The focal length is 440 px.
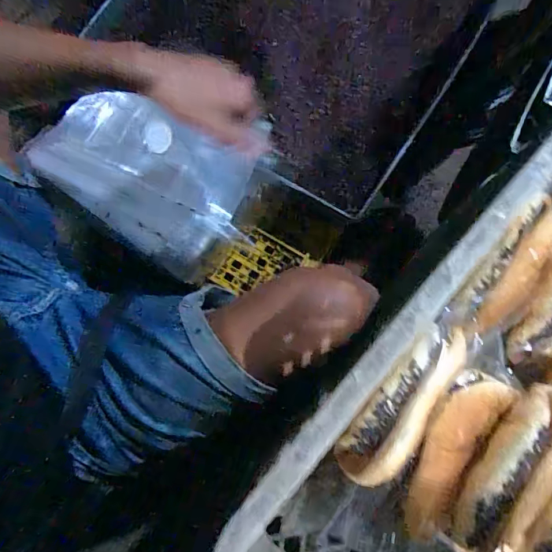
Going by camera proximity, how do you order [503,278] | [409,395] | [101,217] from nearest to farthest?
[409,395] < [503,278] < [101,217]

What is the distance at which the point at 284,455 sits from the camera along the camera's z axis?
26.1cm

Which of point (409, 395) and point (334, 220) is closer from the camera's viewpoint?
point (409, 395)

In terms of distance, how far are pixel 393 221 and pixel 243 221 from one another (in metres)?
0.202

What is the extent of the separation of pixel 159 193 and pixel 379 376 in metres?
0.402

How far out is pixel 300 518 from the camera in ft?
1.232

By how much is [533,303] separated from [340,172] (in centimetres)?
30.6

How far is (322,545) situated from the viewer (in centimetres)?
36.7

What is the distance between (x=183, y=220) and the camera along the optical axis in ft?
1.866

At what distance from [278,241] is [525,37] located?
58.5 centimetres

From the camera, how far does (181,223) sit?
56.8cm

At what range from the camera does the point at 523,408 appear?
0.332 m

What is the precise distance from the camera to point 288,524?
1.216ft

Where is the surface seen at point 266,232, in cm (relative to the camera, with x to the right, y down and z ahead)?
(-1.4, -6.1, 60.8)

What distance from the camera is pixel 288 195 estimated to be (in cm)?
58.3

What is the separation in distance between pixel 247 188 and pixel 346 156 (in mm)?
139

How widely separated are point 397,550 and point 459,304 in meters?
0.212

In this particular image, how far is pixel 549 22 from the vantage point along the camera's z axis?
72.0 cm

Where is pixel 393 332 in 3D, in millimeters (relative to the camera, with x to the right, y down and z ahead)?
(75, 36, 278)

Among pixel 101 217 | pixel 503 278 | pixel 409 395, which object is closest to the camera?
pixel 409 395

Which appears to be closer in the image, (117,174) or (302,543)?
(302,543)

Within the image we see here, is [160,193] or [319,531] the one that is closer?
[319,531]

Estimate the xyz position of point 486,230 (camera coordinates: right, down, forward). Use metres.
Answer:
(0.141, -0.031, 0.292)
